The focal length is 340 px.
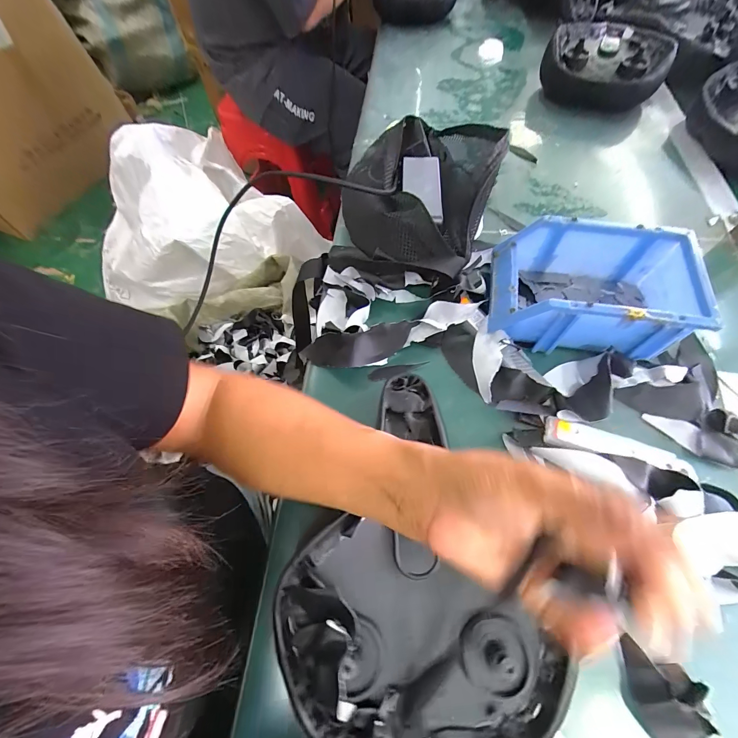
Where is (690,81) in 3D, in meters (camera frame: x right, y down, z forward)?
(0.620, -0.554, 0.644)

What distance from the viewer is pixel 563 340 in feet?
1.11

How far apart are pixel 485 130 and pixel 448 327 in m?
0.35

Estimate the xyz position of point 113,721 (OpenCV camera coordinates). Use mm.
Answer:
(-97, 134, 130)

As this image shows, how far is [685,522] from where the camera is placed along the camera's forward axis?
269 millimetres

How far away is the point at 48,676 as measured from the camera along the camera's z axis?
11.2 centimetres

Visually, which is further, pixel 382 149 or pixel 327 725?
pixel 382 149

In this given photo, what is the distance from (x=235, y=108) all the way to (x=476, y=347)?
136.2cm

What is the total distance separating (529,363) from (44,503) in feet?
1.20

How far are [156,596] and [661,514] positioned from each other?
34.8 centimetres

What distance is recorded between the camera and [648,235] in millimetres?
340

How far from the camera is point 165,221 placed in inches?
34.47

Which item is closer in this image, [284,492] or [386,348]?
[284,492]

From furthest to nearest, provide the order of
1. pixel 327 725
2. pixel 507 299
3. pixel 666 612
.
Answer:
pixel 507 299 → pixel 327 725 → pixel 666 612

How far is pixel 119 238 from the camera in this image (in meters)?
1.12

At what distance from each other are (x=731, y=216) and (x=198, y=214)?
1016mm

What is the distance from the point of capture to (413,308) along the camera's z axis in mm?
401

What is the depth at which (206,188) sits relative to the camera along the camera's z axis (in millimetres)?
900

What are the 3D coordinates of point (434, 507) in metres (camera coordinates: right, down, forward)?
(0.036, 0.076, 0.185)

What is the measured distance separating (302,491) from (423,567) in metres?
0.10

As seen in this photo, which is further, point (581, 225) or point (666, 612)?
point (581, 225)

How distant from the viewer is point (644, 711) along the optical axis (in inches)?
8.90

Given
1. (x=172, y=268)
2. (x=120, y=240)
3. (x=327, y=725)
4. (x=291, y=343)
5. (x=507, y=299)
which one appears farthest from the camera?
(x=120, y=240)
